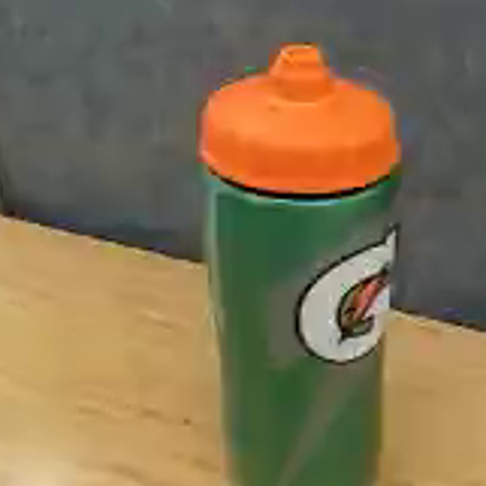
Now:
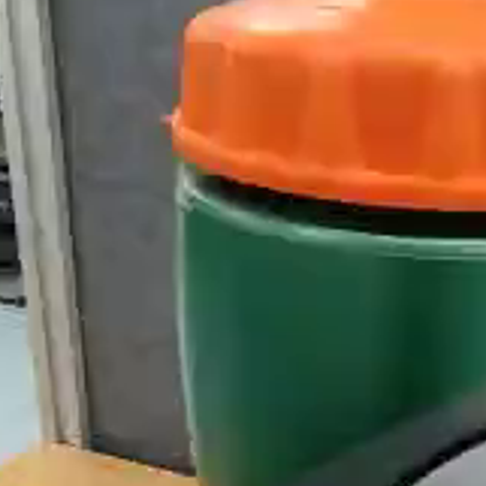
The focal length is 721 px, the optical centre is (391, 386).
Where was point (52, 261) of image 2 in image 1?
out of view
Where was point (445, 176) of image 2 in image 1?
moved
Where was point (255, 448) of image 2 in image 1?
moved
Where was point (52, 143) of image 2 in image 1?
out of view
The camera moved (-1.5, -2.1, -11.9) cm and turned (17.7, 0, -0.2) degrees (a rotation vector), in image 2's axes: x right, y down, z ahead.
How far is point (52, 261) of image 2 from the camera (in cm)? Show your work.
In image 1: out of view, so can't triangulate
Depth ≈ 62.9 cm
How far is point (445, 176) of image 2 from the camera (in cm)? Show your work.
In image 1: it moved, so can't triangulate
Depth ≈ 7.2 cm
